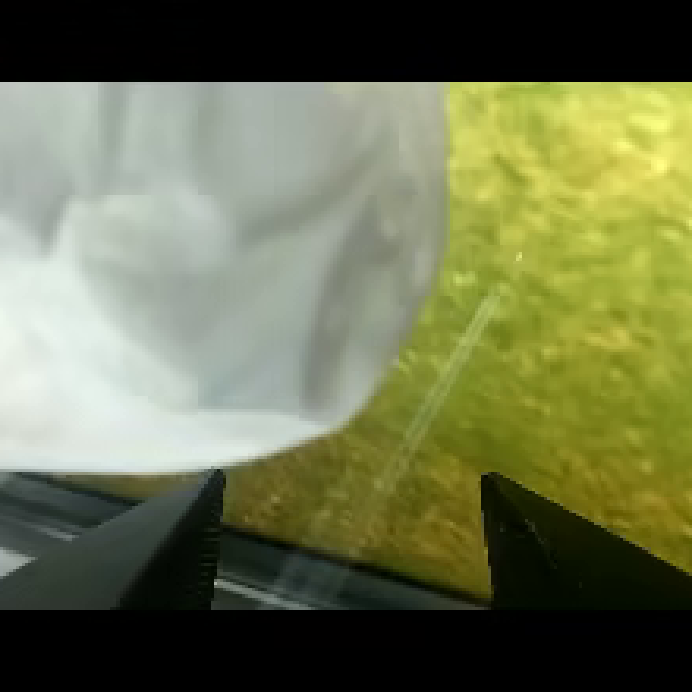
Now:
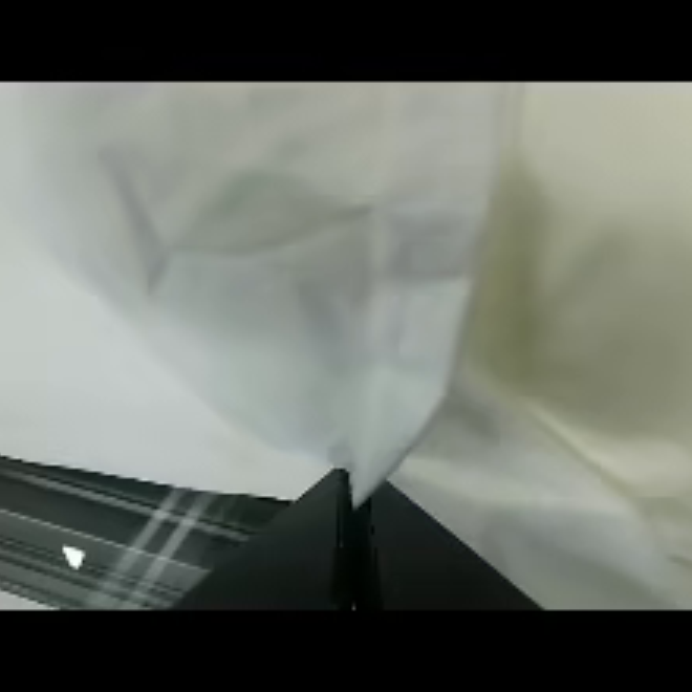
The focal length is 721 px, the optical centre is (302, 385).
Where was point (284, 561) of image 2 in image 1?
on the gripper
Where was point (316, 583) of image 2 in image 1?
on the gripper
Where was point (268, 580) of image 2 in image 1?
on the gripper
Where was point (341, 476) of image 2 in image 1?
on the gripper
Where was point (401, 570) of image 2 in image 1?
on the gripper
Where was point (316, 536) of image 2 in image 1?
on the gripper
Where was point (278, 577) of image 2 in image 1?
on the gripper
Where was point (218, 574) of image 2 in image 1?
on the gripper
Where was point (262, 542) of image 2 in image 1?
on the gripper
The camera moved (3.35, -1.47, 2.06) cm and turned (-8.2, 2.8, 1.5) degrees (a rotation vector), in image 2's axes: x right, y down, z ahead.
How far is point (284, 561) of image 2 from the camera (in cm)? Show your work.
Same point in image 1: it moves with the camera, so can't triangulate
Depth ~ 11.4 cm
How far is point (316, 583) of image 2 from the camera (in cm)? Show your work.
Same point in image 1: it moves with the camera, so can't triangulate
Depth ~ 11.1 cm
